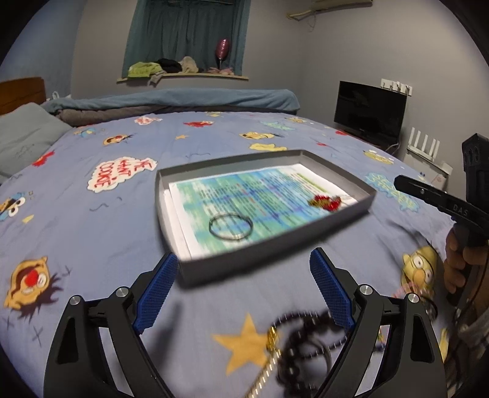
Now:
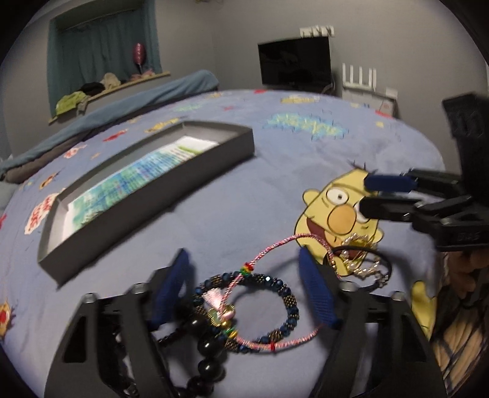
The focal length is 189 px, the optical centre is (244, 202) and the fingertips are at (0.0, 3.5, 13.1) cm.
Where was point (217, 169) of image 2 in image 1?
[353, 218]
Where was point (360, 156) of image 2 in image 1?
[430, 234]
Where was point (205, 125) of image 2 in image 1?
[326, 164]
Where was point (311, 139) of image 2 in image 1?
[400, 208]
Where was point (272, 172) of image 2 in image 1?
[387, 233]
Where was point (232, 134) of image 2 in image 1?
[354, 186]
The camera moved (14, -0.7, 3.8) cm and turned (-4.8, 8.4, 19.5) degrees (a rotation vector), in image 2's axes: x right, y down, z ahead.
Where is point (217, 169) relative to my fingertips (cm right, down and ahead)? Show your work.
Match in image 1: (353, 218)
Lens distortion: too large to triangulate
Depth ≈ 20.7 cm
Right of the camera = (x − centre x) × depth / focal length = (217 − 244) × 20.7 / 189 = -3.0 cm
Down from the camera = (y − centre y) × depth / focal length = (169 − 202) × 20.7 / 189 = -3.6 cm
Offset = (right, down, depth) − fingertips = (-3.0, -3.6, 20.7) − (0.0, 3.5, 13.1) = (-3.0, -7.1, 7.6) cm
Between the fingers? no
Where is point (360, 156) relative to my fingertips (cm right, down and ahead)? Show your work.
Match in image 1: (430, 234)
Lens distortion: too large to triangulate
Depth ≈ 22.5 cm
Right of the camera ≈ 16.4 cm
Down from the camera ≈ -6.5 cm
Offset = (right, down, depth) − fingertips = (16.4, -6.5, 22.5) − (0.0, 3.5, 13.1) = (16.4, -10.0, 9.4) cm
Between the fingers? no
